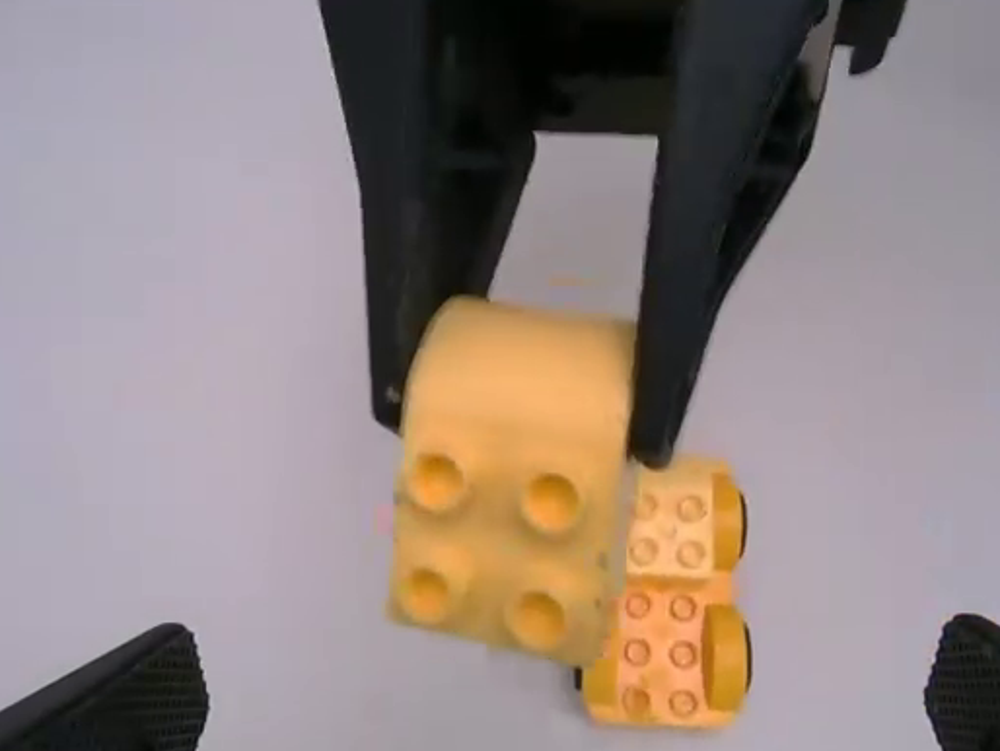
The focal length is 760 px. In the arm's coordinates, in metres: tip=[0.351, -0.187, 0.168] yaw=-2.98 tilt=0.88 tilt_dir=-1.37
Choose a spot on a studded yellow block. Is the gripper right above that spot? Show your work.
Studded yellow block: pixel (512, 495)
Where the gripper would land: (571, 666)
Offset right in the picture ≈ -0.008 m
Offset up in the picture ≈ 0.022 m
Picture right, in the arm's axes = (cos(yaw), sin(yaw)) = (cos(-2.98), sin(-2.98)) = (-0.987, -0.161)
Picture up, in the arm's axes = (-sin(yaw), cos(yaw)) = (0.161, -0.987)
Move = offset right × picture right + offset up × picture up = -0.008 × (-0.987, -0.161) + 0.022 × (0.161, -0.987) = (0.011, -0.020) m
New position = tip + move = (0.351, -0.187) + (0.011, -0.020) = (0.362, -0.207) m
Length of the move = √(0.011² + (-0.020)²) = 0.023 m
Lined up (within 0.02 m)? 0.023 ≥ 0.02, so no
